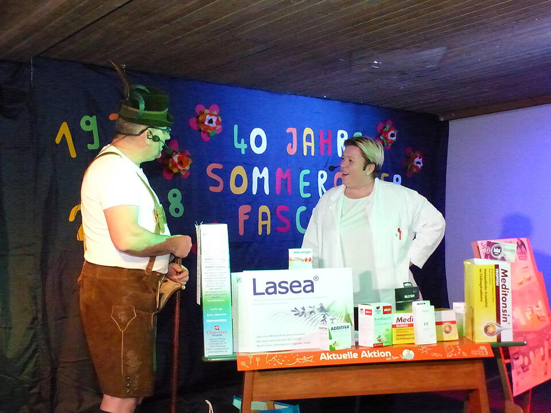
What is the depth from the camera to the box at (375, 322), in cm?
283.8
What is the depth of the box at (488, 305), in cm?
289.3
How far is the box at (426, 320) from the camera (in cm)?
281.7
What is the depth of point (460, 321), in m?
2.901
